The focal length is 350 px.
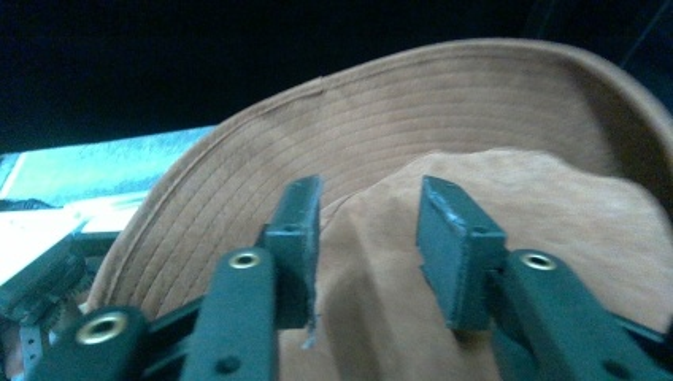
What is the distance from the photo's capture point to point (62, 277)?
23.7 centimetres

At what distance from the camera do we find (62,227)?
22.6cm

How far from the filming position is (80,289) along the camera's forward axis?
246 mm

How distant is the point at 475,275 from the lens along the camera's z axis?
80 millimetres

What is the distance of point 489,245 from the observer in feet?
0.254

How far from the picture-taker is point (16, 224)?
210mm

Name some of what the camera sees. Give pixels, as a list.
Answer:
- brim (261, 167)
- crown (540, 207)

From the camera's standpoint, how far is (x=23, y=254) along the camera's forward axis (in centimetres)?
20.9
